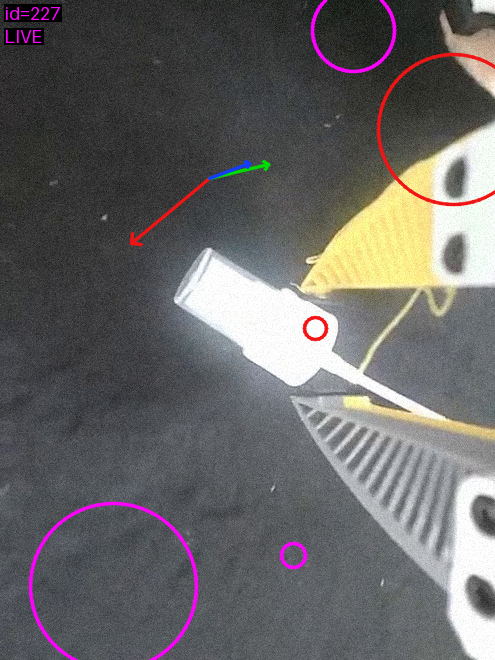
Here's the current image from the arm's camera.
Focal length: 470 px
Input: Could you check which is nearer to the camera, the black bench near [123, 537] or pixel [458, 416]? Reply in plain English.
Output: Between the black bench near [123, 537] and pixel [458, 416], the one that comes first in depth is the black bench near [123, 537].
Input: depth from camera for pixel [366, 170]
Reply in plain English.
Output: Measured from the camera, pixel [366, 170] is 151 mm away.
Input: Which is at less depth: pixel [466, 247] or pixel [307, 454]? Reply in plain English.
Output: In the depth comparison of pixel [466, 247] and pixel [307, 454], the closer one is pixel [466, 247].
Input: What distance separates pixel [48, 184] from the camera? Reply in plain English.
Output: Looking through the camera, pixel [48, 184] is about 123 mm away.
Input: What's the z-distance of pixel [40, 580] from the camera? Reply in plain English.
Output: Relative to the camera, pixel [40, 580] sits at a depth of 136 mm.
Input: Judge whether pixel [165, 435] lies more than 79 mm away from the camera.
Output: Yes
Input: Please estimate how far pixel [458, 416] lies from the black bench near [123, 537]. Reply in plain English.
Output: The segment joining pixel [458, 416] and the black bench near [123, 537] has a length of 126 mm.
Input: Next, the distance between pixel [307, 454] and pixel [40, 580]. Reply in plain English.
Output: Pixel [307, 454] and pixel [40, 580] are 89 mm apart.
